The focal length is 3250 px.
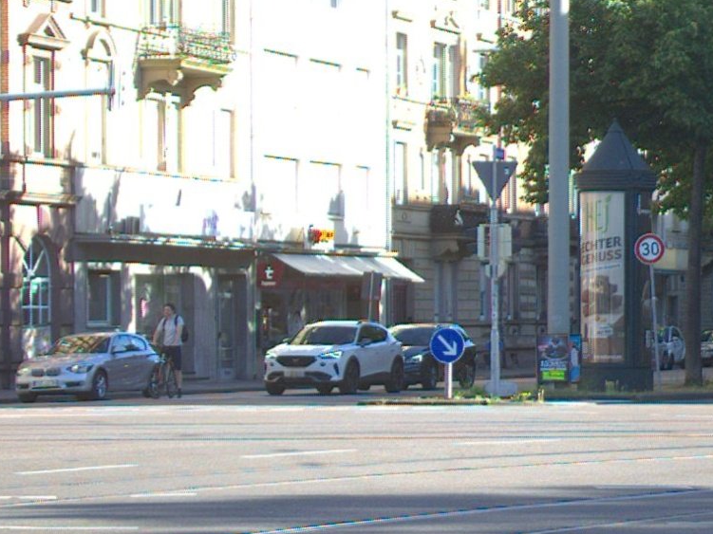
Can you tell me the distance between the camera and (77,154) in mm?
76005

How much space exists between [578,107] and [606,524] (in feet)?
138

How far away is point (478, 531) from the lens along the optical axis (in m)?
19.5

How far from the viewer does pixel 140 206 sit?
258ft

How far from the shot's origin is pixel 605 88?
225ft

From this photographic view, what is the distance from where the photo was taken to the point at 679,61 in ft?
222

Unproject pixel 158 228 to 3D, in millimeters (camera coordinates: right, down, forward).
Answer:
(-4809, -945, 79656)

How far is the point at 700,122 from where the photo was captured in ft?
231

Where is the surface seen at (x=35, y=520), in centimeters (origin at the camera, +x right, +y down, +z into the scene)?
(-197, 156, 2020)

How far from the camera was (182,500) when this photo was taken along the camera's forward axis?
73.3 feet

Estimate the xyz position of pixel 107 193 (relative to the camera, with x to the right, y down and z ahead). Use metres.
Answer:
(-5.82, -1.70, 76.98)

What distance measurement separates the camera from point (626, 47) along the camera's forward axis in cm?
6846

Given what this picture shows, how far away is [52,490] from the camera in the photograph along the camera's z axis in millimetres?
23613
